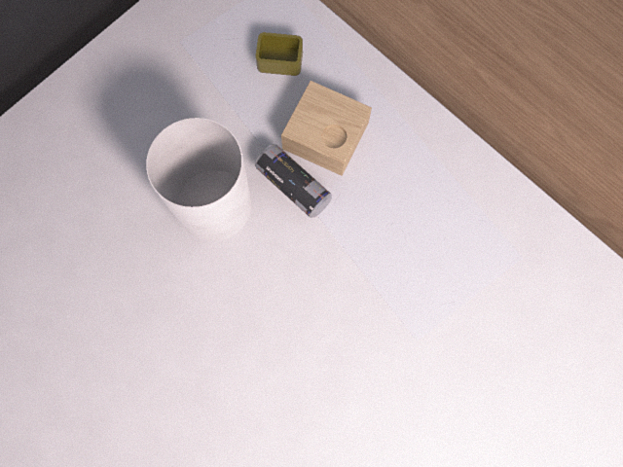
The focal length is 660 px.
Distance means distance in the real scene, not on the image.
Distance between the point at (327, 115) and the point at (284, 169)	0.12m
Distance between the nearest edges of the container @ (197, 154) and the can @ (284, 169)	0.03m
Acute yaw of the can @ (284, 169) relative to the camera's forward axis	48 deg
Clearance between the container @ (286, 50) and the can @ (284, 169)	0.15m
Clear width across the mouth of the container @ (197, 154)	0.13m
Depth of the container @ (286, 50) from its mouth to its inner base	0.03m
